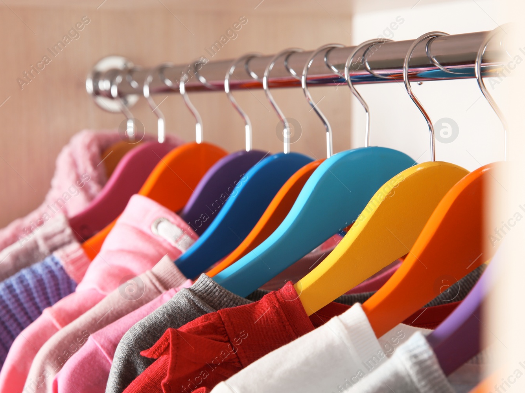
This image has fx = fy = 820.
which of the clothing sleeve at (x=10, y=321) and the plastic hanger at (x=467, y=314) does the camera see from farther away clothing sleeve
